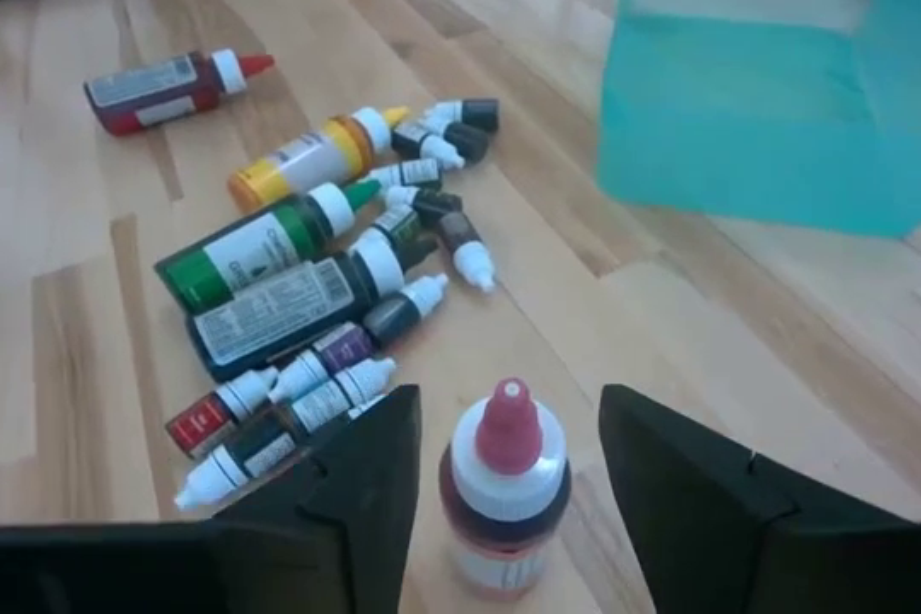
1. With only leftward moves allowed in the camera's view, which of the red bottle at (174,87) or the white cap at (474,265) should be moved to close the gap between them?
The white cap
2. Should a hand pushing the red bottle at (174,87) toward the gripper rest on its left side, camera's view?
Yes
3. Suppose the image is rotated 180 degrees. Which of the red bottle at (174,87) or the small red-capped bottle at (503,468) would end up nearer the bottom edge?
The red bottle
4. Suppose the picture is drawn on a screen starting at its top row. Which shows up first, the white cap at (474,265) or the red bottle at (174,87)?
The red bottle
